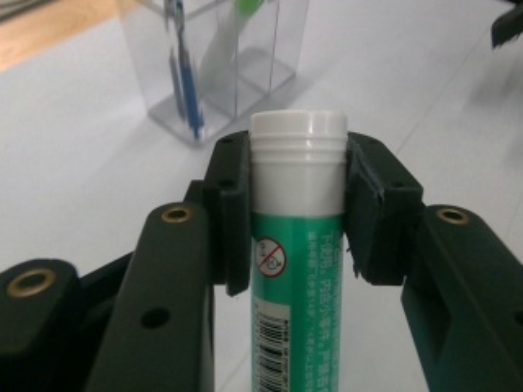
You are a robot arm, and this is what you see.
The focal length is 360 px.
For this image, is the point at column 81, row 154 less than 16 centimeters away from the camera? no
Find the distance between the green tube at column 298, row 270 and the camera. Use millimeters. 86
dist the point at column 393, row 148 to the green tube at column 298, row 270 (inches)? 8.6
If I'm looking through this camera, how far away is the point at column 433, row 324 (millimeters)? 69
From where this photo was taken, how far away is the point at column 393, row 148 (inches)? 10.8
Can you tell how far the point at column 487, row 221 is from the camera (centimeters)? 24.1
